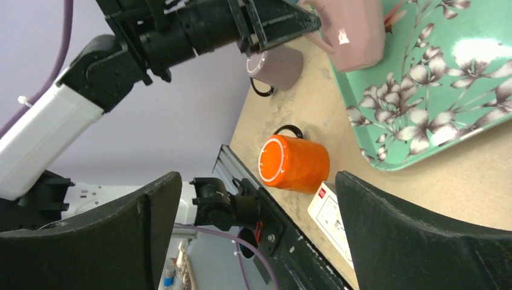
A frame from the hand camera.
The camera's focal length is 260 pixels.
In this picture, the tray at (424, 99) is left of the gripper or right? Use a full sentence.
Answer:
To bring the tool in line with the tray at (424, 99), nudge it right.
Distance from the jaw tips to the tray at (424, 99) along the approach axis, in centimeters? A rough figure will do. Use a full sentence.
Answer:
In the gripper's forward direction, the gap from the tips to the tray at (424, 99) measures 15 cm.
